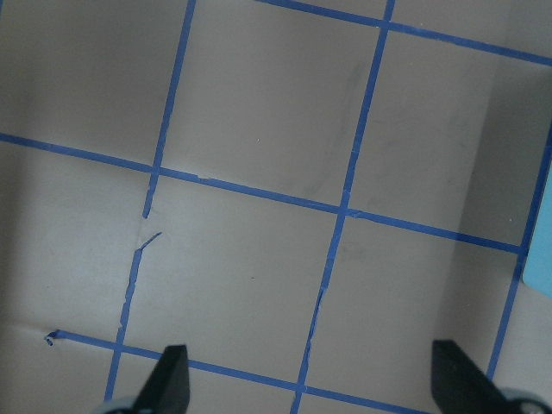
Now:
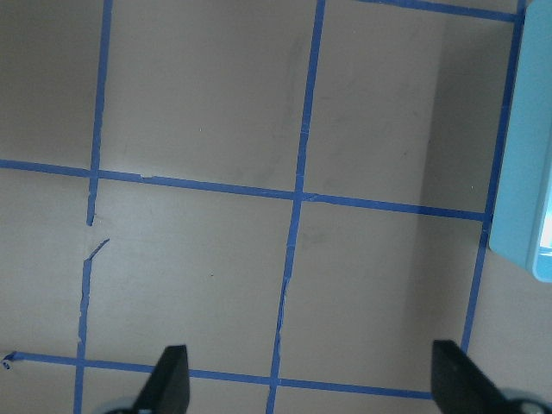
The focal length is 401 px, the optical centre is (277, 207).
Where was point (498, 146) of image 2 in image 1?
[538, 183]
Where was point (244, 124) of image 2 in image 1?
[299, 139]
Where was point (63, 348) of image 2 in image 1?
[104, 332]
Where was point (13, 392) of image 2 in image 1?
[50, 369]
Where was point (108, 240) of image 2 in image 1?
[160, 233]
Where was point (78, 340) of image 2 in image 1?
[119, 325]
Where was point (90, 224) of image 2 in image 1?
[145, 217]
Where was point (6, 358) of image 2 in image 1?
[49, 335]
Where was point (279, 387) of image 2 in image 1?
[304, 395]
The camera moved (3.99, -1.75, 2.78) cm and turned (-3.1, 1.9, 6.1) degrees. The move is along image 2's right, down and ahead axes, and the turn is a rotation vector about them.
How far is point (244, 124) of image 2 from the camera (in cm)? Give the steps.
Match in image 1: (299, 139)
Lens distortion: small
With the camera's turn undone = (299, 139) rotated by (3.1, -1.9, -6.1) degrees = (277, 115)
Disparity in x = 277 - 244 = 33 px
Pixels from centre = 277 - 277 = 0 px
Depth = (focal length · move right - pixels from centre · move ahead) / disparity = (401 · 3.99 - 0 · 2.78) / 33 = (1599.99 - 0) / 33 = 1599.99 / 33 = 48.5 cm
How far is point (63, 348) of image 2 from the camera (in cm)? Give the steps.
Match in image 1: (104, 332)
Lens distortion: small
With the camera's turn undone = (104, 332) rotated by (3.1, -1.9, -6.1) degrees = (104, 328)
Disparity in x = 104 - 63 = 41 px
Pixels from centre = 104 - 277 = -173 px
Depth = (focal length · move right - pixels from centre · move ahead) / disparity = (401 · 3.99 - (-173) · 2.78) / 41 = (1599.99 - (-480.94)) / 41 = 2080.93 / 41 = 50.8 cm
